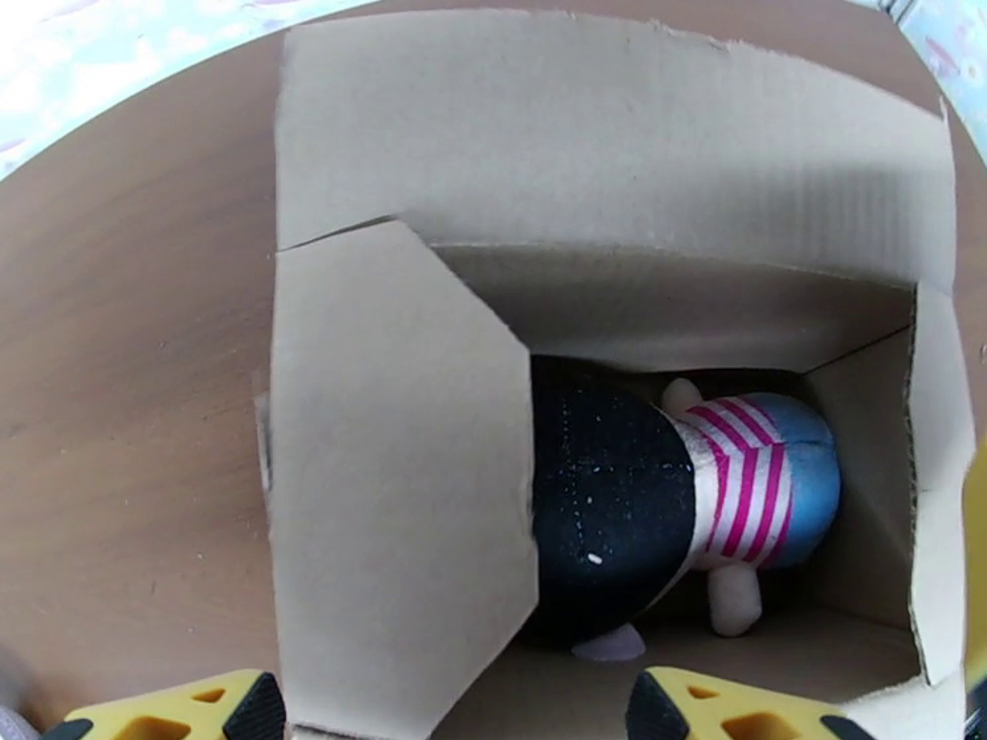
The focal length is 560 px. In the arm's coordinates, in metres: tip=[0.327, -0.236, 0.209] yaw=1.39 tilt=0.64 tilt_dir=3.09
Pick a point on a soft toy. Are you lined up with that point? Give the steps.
Soft toy: pixel (620, 519)
Where the gripper would land if it went straight down: (480, 655)
Gap right in the image ≈ 0.047 m
Gap up in the image ≈ 0.027 m
Image right, in the arm's axes = (cos(yaw), sin(yaw)) = (cos(1.39), sin(1.39)) = (0.180, 0.984)
Image up, in the arm's axes = (-sin(yaw), cos(yaw)) = (-0.984, 0.180)
Move = gap right * image right + gap up * image up = 0.047 * (0.180, 0.984) + 0.027 * (-0.984, 0.180) = (-0.018, 0.051) m
Target = tip + move = (0.327, -0.236) + (-0.018, 0.051) = (0.309, -0.185) m
Distance to move = sqrt((-0.018)^2 + 0.051^2) = 0.054 m
Lined up (within 0.02 m)? 0.054 >= 0.02, so no
